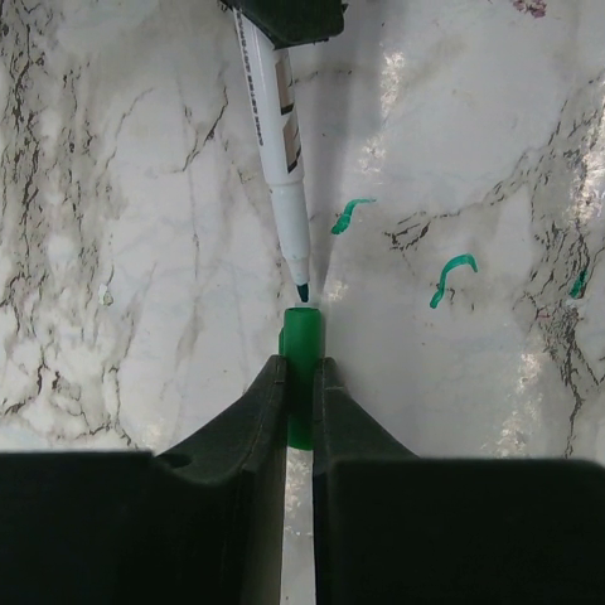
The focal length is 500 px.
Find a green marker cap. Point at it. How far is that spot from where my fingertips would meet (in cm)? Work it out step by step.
Where the fingertips would meet: pixel (303, 370), depth ≈ 14.9 cm
Green marker cap: pixel (301, 343), depth ≈ 14.4 cm
Ahead = object depth - fingertip depth = 14.4 - 14.9 = -0.5 cm
Right of the fingertips ≈ 0.0 cm
Down from the fingertips ≈ -0.9 cm
Distance = sqrt(ahead^2 + right^2 + down^2) = sqrt((-0.5)^2 + 0.0^2 + (-0.9)^2) = 1.0 cm
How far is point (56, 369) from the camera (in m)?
0.174
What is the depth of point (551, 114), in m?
0.134
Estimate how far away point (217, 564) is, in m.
0.059
